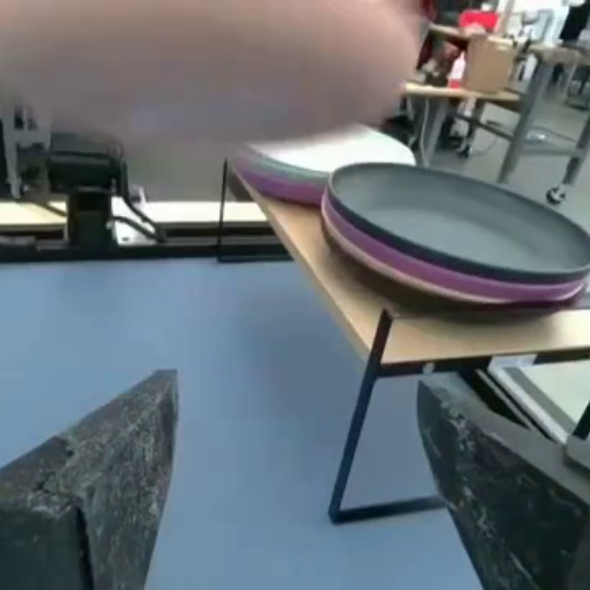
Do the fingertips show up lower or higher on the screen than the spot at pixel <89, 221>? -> Lower.
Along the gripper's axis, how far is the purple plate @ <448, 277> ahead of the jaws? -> Roughly 20.1 centimeters.
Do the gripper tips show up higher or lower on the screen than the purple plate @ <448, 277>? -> Lower.
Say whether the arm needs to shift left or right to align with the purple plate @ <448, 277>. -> Right.
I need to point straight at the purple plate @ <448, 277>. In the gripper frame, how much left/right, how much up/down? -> Right 11.3 centimeters, down 4.3 centimeters.
